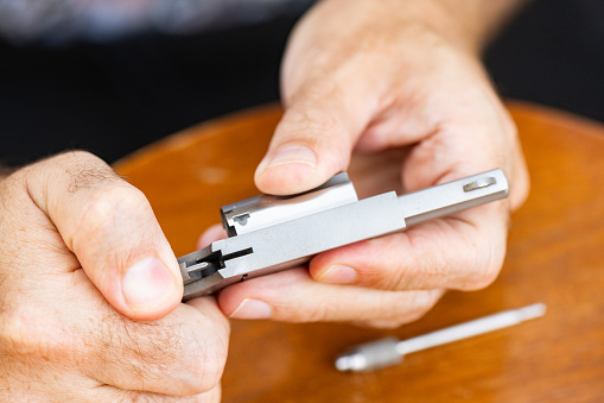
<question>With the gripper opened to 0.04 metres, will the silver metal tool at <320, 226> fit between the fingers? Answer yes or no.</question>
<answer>Yes</answer>
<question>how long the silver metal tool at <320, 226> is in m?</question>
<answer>0.115 metres</answer>
